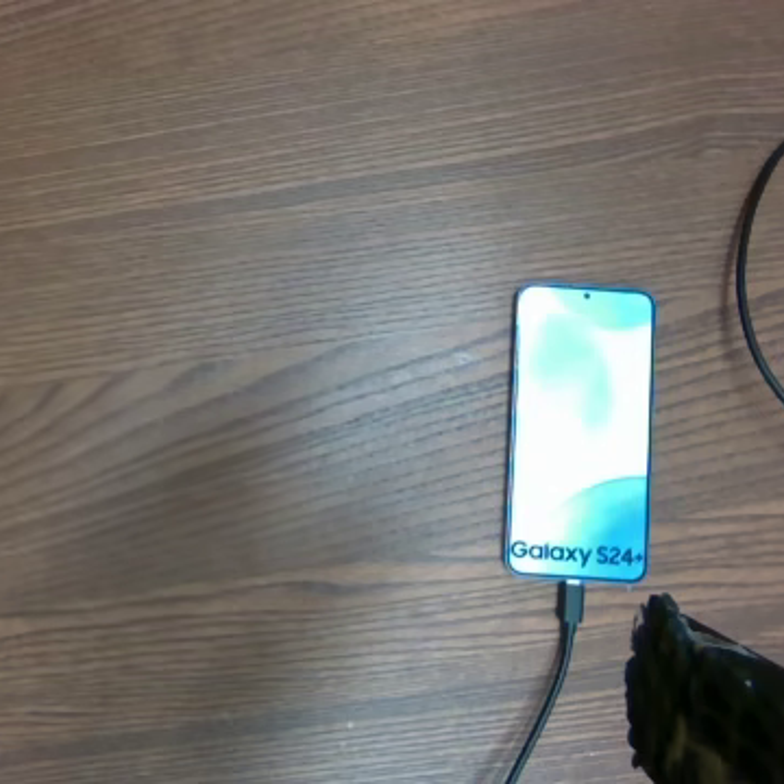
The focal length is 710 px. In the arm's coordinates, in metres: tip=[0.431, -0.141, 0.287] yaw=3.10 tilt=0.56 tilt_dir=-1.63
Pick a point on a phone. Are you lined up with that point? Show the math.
Phone: at (586, 327)
Going straight down, the gripper lands at: (294, 513)
Offset right in the image ~ 0.159 m
Offset up in the image ~ 0.102 m
Image right, in the arm's axes = (cos(yaw), sin(yaw)) = (cos(3.10), sin(3.10)) = (-0.999, 0.042)
Image up, in the arm's axes = (-sin(yaw), cos(yaw)) = (-0.042, -0.999)
Move = offset right * image right + offset up * image up = 0.159 * (-0.999, 0.042) + 0.102 * (-0.042, -0.999) = (-0.163, -0.095) m
Target = tip + move = (0.431, -0.141) + (-0.163, -0.095) = (0.268, -0.236) m
Distance to move = sqrt((-0.163)**2 + (-0.095)**2) = 0.189 m
Lined up (within 0.02 m)? 0.189 >= 0.02, so no
